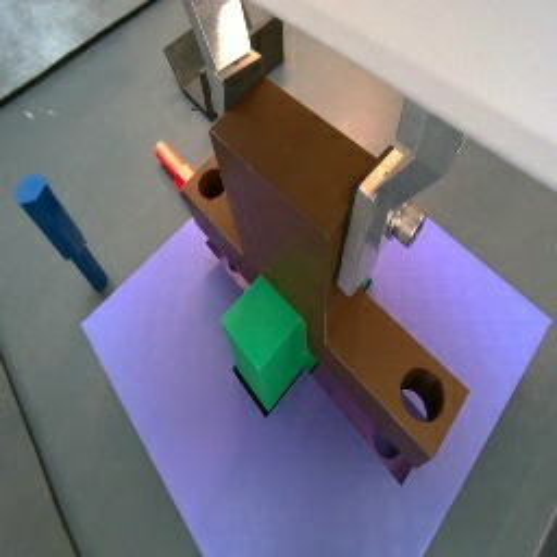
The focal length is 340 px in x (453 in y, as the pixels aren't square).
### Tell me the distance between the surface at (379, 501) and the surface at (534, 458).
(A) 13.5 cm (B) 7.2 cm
(A)

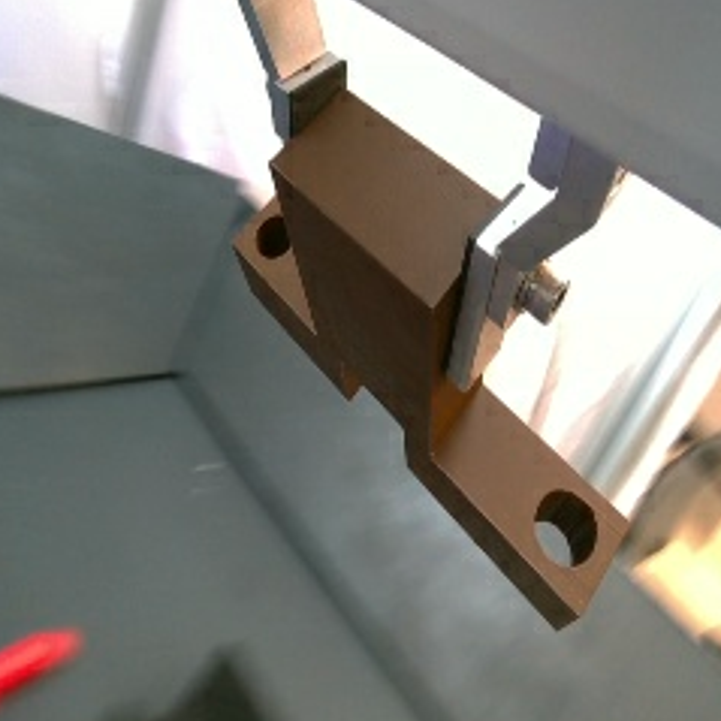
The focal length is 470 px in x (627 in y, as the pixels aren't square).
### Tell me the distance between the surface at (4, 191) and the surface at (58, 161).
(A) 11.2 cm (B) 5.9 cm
(B)

